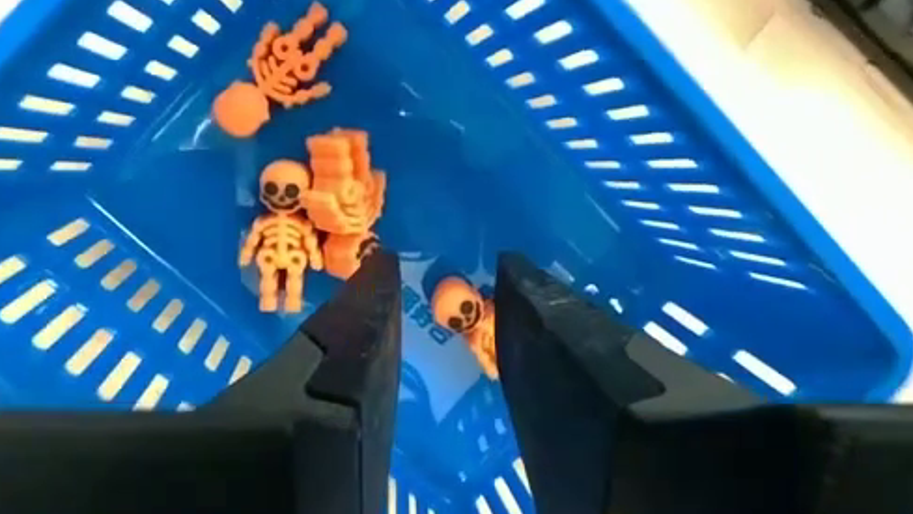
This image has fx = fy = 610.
To be in line with the blue basket at pixel <28, 232>, the fingertips should slide 8 centimeters left.
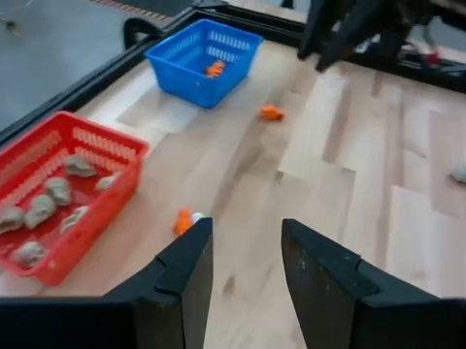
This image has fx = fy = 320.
To be in line with the red basket at pixel <2, 184>, the fingertips should slide 21 centimeters left.
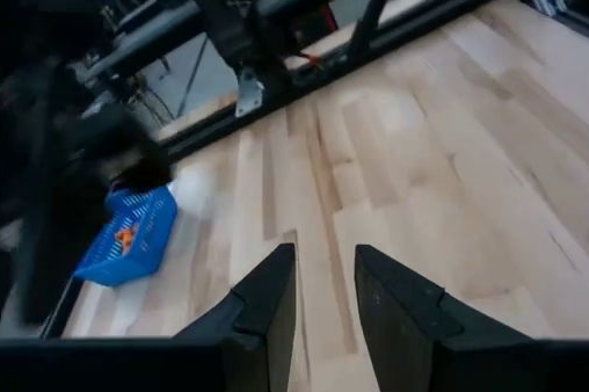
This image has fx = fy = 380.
To be in line with the blue basket at pixel <140, 259>, the fingertips should slide 20 centimeters left.
